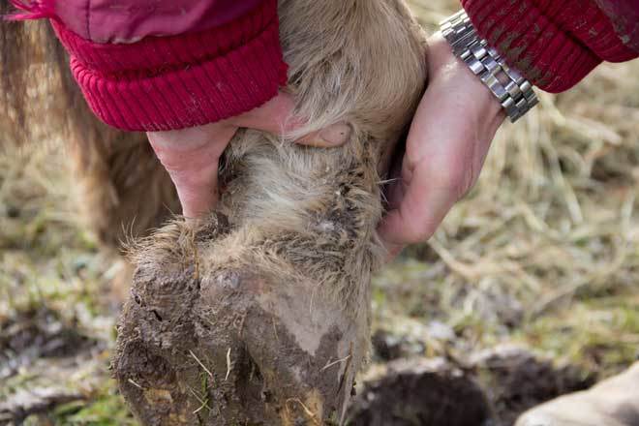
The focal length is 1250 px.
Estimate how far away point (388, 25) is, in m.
0.57
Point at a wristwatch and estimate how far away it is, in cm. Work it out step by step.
Pixel: (489, 66)
Edges: (447, 18), (529, 110)
Apparent size = sqrt((529 - 447)^2 + (110 - 18)^2) = 123 px
True size ≈ 5.8 cm
Distance = focal length * true size / apparent size = 1250 * 5.8 / 123 = 58.9 cm
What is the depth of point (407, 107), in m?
0.59
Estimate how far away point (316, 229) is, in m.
0.57
